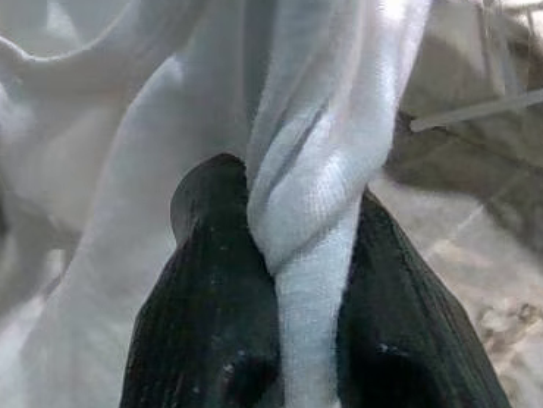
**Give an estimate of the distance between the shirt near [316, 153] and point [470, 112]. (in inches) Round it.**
About 42 inches

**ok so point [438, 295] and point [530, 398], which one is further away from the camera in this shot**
Point [530, 398]

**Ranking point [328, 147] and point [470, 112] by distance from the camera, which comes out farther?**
Point [470, 112]

